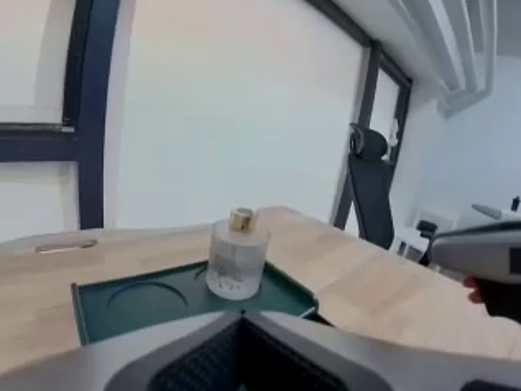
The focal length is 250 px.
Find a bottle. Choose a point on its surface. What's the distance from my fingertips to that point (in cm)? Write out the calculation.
Where the fingertips would meet: at (250, 307), depth ≈ 11.0 cm
Bottle: at (237, 242), depth ≈ 24.8 cm
Forward = object depth - fingertip depth = 24.8 - 11.0 = 13.8 cm
Right of the fingertips ≈ -0.4 cm
Down from the fingertips ≈ -0.4 cm
Distance = √(forward² + right² + down²) = √(13.8² + (-0.4)² + (-0.4)²) = 13.8 cm
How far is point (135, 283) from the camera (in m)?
0.254
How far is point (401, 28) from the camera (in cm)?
113.9
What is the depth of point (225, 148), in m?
1.027
